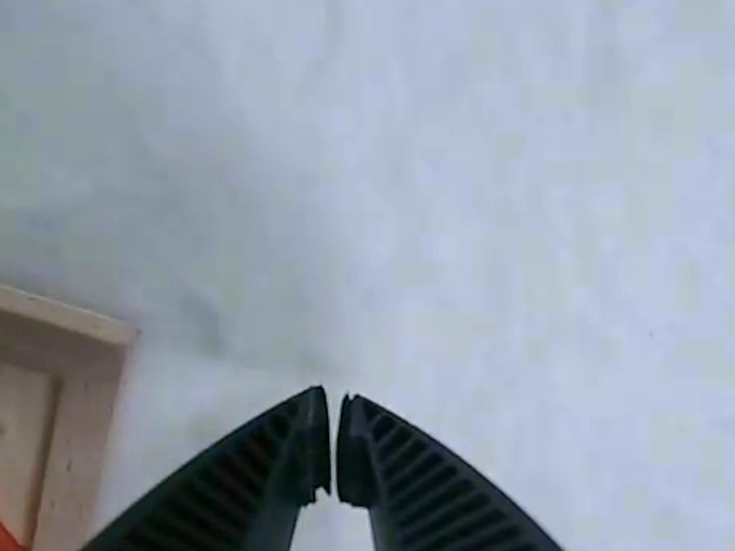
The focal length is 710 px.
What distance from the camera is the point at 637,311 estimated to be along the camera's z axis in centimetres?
13.2

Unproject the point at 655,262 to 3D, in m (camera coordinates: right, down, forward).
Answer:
(0.051, -0.002, 0.129)

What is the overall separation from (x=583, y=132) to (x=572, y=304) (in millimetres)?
31

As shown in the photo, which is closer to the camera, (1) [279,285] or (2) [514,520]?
(2) [514,520]

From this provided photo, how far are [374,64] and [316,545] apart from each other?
0.097 m

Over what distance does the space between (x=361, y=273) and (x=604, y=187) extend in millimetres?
44

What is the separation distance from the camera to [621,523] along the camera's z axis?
0.148 metres

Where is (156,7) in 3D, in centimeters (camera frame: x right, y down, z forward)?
(-3.3, -4.1, 11.3)

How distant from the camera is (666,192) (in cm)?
12.5

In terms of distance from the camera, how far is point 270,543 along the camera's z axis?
3.95 inches

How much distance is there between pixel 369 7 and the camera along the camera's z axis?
114 mm

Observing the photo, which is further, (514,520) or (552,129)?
(552,129)

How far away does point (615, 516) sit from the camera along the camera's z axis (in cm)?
14.7

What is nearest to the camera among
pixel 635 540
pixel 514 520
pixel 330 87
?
pixel 514 520

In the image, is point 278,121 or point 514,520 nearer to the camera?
point 514,520

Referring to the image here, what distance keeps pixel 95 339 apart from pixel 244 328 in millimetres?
26

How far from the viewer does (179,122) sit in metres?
0.119

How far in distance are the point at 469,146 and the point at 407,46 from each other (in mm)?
19

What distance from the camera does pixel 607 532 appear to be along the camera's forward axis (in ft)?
0.488

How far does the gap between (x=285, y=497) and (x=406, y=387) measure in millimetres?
37

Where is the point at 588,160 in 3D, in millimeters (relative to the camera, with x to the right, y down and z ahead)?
(37, -19, 122)

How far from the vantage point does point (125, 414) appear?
13.7 cm

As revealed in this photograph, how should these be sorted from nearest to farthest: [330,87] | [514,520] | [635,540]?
1. [514,520]
2. [330,87]
3. [635,540]
